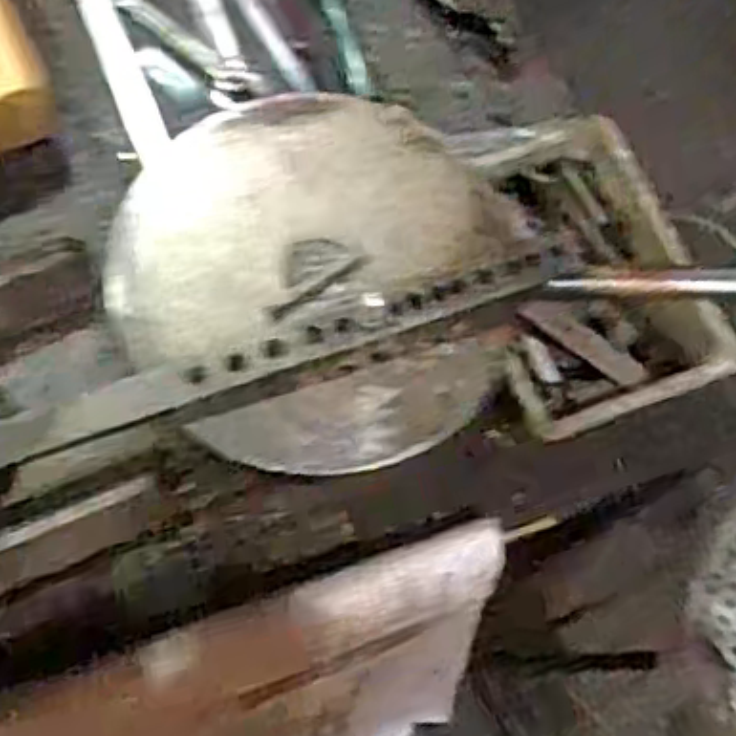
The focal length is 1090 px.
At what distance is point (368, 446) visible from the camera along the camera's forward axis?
1.583 ft

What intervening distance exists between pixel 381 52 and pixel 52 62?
0.712 ft

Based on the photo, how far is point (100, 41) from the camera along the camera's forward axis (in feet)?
2.283

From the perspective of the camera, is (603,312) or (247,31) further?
(247,31)

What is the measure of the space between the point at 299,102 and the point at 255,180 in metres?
0.047

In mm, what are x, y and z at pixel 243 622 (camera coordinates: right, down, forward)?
(-66, 134, 582)

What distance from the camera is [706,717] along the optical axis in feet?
2.272

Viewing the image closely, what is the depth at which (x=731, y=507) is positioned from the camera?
28.45 inches

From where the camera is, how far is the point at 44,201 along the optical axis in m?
0.666

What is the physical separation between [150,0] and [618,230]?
34.0 cm

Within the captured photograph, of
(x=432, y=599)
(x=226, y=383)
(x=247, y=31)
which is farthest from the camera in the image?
(x=247, y=31)

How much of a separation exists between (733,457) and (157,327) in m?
0.416

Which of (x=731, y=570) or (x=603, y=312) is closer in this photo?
(x=603, y=312)

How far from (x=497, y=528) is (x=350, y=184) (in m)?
0.206

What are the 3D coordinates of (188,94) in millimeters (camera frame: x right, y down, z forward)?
(-115, -175, 687)

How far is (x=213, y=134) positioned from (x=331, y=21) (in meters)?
0.215

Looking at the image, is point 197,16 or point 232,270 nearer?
point 232,270

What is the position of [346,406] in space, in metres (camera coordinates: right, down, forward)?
(-0.009, 0.017, 0.483)

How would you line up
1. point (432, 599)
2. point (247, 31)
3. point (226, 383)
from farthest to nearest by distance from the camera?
point (247, 31)
point (432, 599)
point (226, 383)

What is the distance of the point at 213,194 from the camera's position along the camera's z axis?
1.693ft

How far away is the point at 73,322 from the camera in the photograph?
52.5cm

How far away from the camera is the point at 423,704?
2.962 feet

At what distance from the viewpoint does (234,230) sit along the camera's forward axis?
50.7 cm
